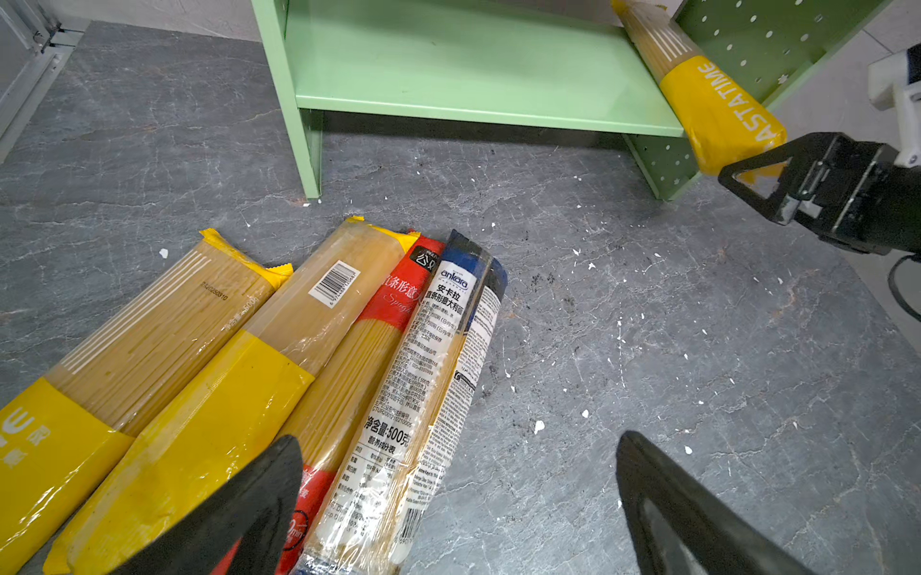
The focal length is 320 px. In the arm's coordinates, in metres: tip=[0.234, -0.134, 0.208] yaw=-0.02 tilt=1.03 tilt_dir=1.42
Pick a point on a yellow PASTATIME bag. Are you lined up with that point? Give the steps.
Yellow PASTATIME bag: pixel (730, 128)
Where the gripper would land, going straight down: (409, 473)
Offset right in the picture ≈ 0.291 m
Offset up in the picture ≈ 0.274 m
Picture right, in the arm's axes = (cos(yaw), sin(yaw)) = (cos(-0.02), sin(-0.02)) = (1.000, -0.020)
Picture up, in the arm's axes = (-sin(yaw), cos(yaw)) = (0.020, 1.000)
Move = offset right · picture right + offset up · picture up = 0.291 · (1.000, -0.020) + 0.274 · (0.020, 1.000) = (0.296, 0.268) m
Goal = tip + move = (0.234, -0.134) + (0.296, 0.268) = (0.530, 0.134) m
Length of the move = √(0.296² + 0.268²) = 0.399 m
Lined up (within 0.02 m)? 0.399 ≥ 0.02, so no
